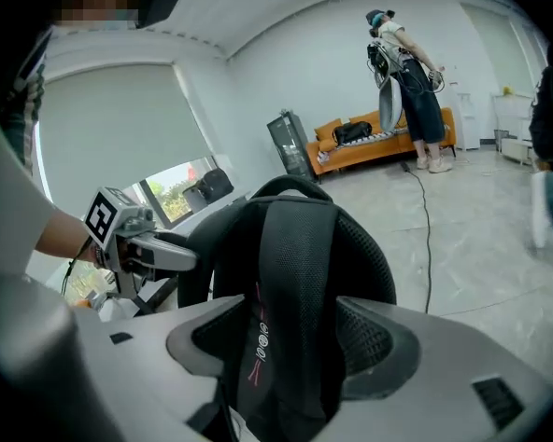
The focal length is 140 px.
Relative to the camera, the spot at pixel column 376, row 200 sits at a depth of 90.3 cm.
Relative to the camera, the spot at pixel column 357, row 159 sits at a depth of 152.0 cm.
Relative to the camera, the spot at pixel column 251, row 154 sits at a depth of 225.4 cm.
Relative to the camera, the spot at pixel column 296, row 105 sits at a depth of 210.5 cm.
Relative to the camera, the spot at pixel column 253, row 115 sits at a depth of 246.9 cm.
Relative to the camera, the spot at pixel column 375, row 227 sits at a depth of 67.2 cm.
